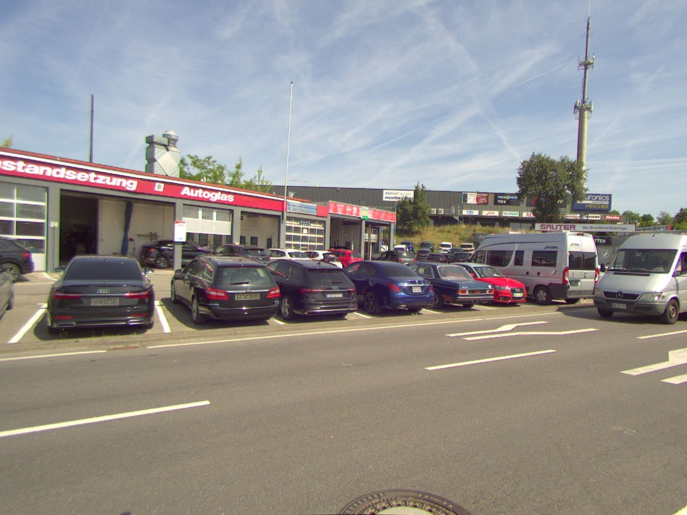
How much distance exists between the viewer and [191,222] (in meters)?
23.7

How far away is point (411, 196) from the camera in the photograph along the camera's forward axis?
7322 centimetres

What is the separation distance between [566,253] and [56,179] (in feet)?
68.3

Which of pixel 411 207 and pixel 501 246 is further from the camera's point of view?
pixel 411 207

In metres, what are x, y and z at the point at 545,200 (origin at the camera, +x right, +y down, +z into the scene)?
(30.61, -8.33, 63.26)

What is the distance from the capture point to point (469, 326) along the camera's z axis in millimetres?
9690

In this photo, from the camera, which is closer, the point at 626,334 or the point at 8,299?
the point at 626,334

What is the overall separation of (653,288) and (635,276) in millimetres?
623

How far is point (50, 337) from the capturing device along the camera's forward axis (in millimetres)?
7485

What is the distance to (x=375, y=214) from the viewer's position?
37.2 metres

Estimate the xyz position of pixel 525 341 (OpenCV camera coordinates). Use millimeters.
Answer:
(3514, 1561, 8034)

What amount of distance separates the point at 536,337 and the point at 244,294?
20.6ft

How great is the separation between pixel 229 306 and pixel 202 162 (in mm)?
40779

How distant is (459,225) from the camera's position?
7385cm

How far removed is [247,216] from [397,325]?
84.8 feet

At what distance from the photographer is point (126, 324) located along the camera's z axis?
30.2 feet

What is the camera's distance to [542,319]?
36.0 feet

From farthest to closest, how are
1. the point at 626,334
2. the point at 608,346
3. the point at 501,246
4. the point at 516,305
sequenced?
1. the point at 501,246
2. the point at 516,305
3. the point at 626,334
4. the point at 608,346

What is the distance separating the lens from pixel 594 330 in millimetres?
9341

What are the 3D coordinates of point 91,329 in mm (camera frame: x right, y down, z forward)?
(-4924, 1366, 8427)

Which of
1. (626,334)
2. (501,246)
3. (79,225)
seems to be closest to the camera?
(626,334)

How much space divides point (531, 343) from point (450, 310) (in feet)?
13.1
